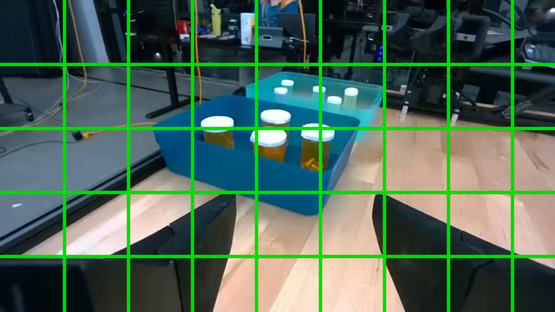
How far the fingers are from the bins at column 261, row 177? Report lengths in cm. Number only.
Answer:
22.3
